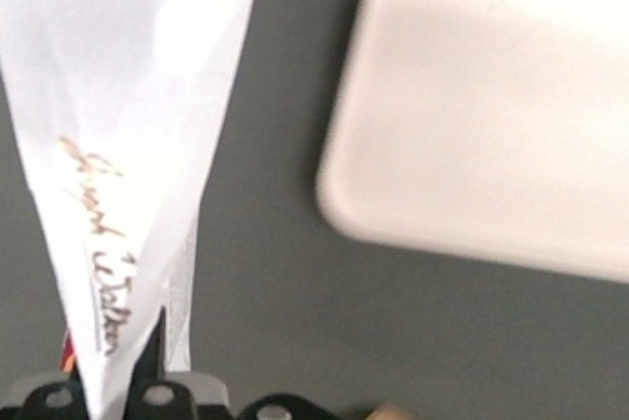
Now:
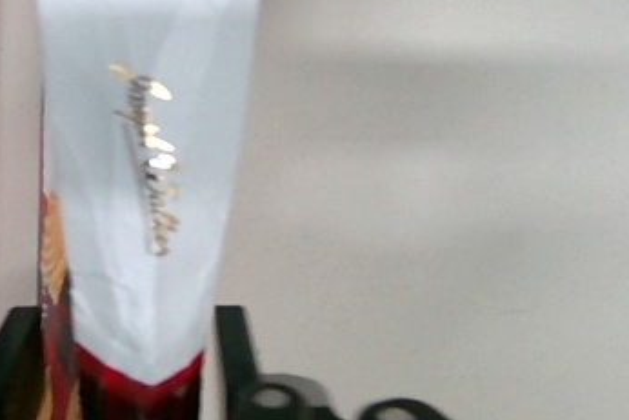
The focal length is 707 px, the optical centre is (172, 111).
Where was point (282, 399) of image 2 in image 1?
on the gripper
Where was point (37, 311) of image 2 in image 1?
on the gripper
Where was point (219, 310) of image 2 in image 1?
on the gripper
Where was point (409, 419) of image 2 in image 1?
on the gripper
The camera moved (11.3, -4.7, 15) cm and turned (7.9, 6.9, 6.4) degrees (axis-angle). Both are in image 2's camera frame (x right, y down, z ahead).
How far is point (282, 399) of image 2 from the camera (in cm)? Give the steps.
In image 1: it moves with the camera, so can't triangulate
Estimated depth ≈ 11.4 cm
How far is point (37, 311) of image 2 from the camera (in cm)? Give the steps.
In image 1: it moves with the camera, so can't triangulate
Estimated depth ≈ 15.2 cm
